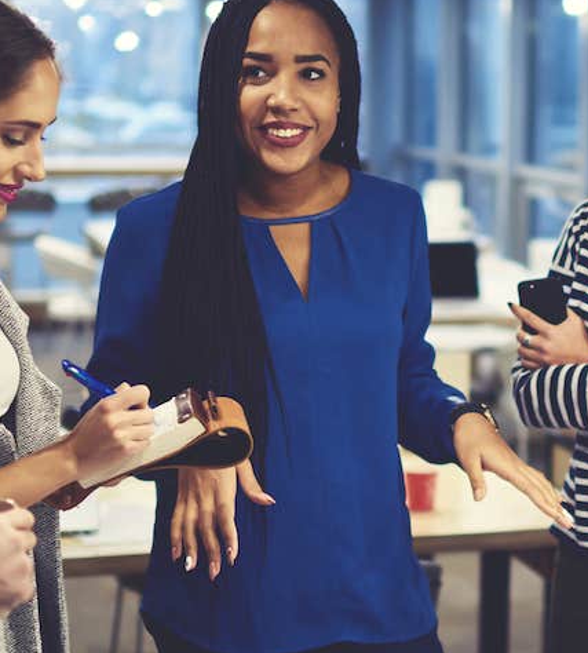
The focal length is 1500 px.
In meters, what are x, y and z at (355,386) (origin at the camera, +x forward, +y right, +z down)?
(2.05, 0.08, 0.08)

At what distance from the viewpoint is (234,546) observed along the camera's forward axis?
6.45 ft

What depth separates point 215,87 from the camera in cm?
208

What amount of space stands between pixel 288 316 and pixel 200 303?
0.39 ft

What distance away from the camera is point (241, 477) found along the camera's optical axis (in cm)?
199

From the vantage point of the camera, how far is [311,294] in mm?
2065

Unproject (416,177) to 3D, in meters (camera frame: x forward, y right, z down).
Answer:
(14.15, 1.16, -1.41)

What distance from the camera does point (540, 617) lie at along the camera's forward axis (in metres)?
5.43

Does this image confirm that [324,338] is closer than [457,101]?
Yes

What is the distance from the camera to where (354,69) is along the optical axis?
2174 mm

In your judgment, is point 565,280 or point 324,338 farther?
point 565,280

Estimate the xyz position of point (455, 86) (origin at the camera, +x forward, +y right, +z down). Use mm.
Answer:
(12736, 1369, -2039)

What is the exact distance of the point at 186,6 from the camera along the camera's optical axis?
14.0m

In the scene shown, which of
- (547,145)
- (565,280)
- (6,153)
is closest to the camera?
(6,153)

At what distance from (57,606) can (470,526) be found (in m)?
1.49

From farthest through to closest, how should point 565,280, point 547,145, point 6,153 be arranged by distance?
point 547,145 > point 565,280 > point 6,153

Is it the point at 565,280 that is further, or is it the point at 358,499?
the point at 565,280

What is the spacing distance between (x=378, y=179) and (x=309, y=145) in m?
0.15

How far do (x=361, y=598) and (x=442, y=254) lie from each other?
4.63 m

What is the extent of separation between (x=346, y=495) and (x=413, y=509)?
1476mm

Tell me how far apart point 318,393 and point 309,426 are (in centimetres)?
5

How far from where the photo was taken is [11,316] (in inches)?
80.2

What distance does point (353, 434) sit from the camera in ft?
6.76
